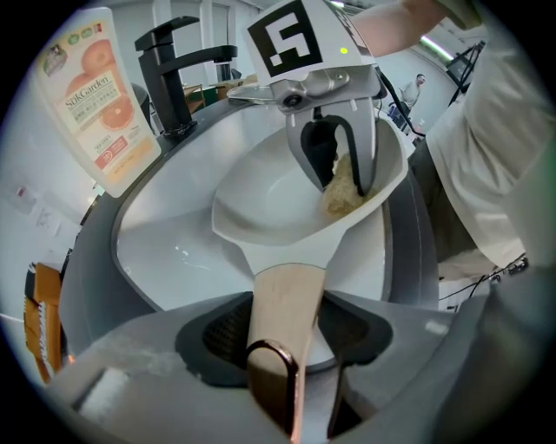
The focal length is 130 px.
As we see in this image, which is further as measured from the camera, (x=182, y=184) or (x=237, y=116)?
(x=237, y=116)

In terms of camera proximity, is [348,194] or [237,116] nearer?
[348,194]

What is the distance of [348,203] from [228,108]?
1.060 ft

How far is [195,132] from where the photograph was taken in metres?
0.171

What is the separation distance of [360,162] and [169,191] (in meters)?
0.242

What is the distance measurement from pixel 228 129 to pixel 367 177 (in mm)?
260

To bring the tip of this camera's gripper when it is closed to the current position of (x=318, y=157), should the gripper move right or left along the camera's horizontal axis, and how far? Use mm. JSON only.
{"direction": "right", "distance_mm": 38}

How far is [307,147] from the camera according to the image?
139 millimetres

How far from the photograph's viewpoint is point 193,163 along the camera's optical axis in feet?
0.576

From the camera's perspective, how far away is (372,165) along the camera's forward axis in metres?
0.104

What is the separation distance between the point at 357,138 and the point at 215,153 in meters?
0.225

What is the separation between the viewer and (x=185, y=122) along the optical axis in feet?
0.521

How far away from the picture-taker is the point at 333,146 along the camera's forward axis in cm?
14.4

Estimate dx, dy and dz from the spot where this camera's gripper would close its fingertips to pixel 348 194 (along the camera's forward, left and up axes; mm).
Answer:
(19, -64, 87)

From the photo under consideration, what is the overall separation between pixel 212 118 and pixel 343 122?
25.0 centimetres

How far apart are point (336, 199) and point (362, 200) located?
0.029 metres

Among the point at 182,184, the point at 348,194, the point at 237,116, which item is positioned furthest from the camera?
the point at 237,116

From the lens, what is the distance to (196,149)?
0.176 m

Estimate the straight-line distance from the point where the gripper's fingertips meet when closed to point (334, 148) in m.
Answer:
0.167

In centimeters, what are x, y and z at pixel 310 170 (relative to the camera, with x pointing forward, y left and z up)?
(15.5, -3.7, 7.0)

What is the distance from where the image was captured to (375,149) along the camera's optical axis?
9.4cm

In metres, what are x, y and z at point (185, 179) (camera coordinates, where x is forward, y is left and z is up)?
(0.170, 0.148, 0.072)

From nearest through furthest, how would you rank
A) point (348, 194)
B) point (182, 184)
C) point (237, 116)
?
point (348, 194) → point (182, 184) → point (237, 116)

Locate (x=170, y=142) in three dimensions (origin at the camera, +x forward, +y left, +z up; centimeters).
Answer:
(15.1, 17.6, 13.4)

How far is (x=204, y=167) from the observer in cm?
19.5
